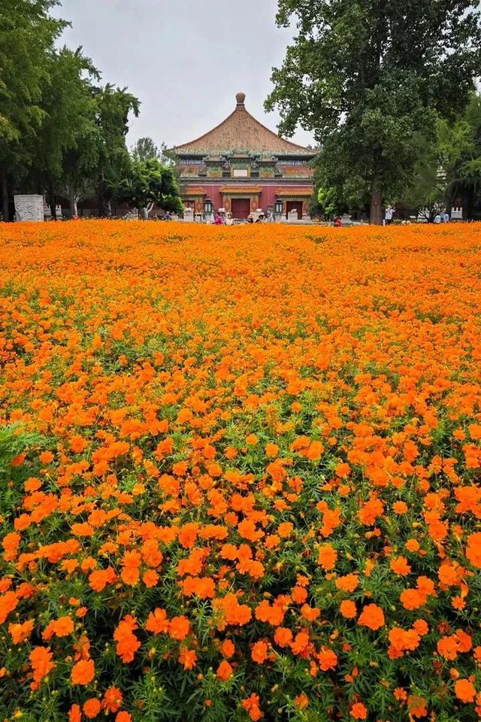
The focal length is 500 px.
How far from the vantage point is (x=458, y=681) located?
58.6 inches

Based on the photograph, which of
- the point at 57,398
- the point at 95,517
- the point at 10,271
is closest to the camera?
the point at 95,517

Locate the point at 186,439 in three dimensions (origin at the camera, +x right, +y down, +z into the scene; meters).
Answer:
(-0.27, 0.39, 2.49)

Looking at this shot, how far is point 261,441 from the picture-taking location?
255cm

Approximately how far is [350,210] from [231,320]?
101 ft

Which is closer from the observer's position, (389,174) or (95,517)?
(95,517)

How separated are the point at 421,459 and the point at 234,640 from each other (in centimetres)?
124

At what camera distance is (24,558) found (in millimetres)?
1688

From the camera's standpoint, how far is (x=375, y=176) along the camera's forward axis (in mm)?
16922

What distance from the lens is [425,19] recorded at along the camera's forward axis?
50.9ft

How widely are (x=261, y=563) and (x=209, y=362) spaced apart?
199cm

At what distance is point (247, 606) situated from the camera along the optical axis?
5.46ft

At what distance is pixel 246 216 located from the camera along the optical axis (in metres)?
42.0

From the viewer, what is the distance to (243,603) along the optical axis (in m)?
1.74

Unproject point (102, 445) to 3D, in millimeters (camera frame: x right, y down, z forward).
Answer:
(-696, 427, 2506)

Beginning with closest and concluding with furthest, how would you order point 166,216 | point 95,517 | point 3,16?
point 95,517
point 3,16
point 166,216

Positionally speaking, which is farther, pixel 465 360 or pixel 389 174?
pixel 389 174

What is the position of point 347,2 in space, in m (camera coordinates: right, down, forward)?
(3.23, -10.79, 14.96)

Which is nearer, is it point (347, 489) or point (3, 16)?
point (347, 489)

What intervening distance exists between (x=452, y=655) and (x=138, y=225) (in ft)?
45.7

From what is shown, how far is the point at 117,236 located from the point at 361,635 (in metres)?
10.5

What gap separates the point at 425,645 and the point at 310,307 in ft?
11.5

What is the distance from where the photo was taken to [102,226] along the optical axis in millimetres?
13078
